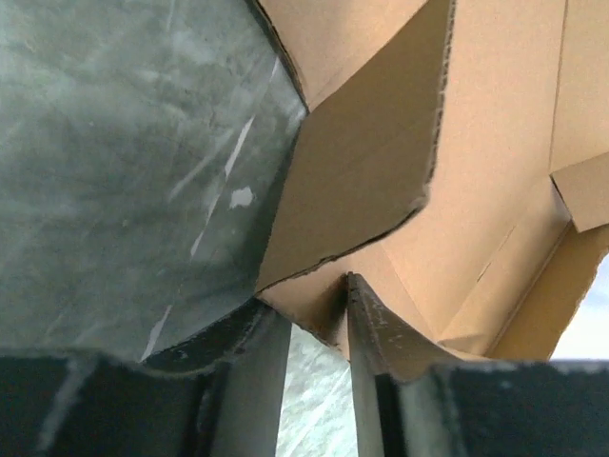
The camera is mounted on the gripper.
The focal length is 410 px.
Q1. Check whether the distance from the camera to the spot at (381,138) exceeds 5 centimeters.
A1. Yes

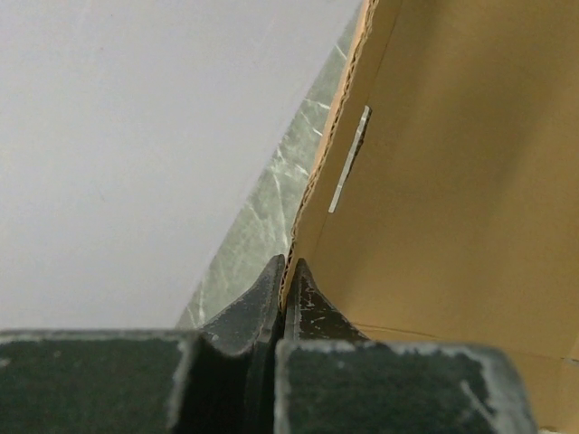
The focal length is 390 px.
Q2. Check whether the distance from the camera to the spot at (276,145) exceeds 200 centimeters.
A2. No

